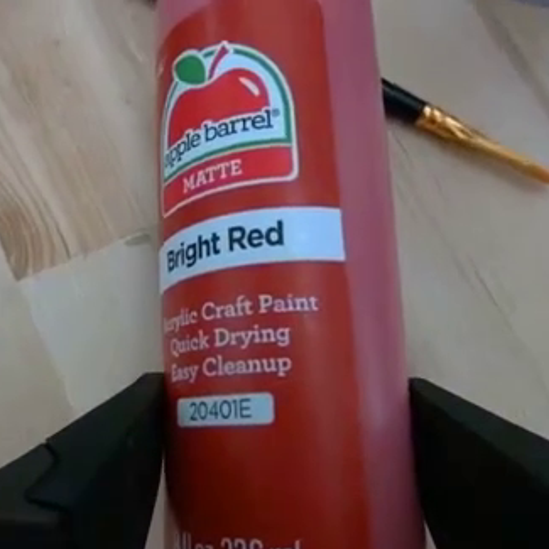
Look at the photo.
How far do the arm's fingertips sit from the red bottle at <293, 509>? My estimate: 0.031 m.
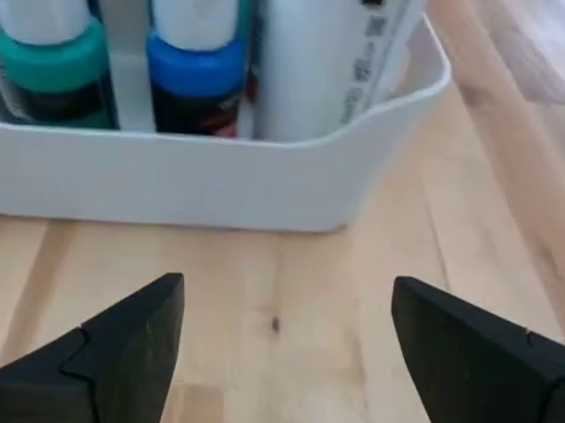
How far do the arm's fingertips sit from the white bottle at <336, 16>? My estimate: 0.079 m.
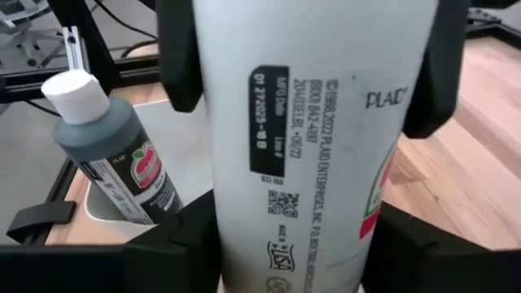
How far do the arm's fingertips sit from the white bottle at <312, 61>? My estimate: 0.073 m.
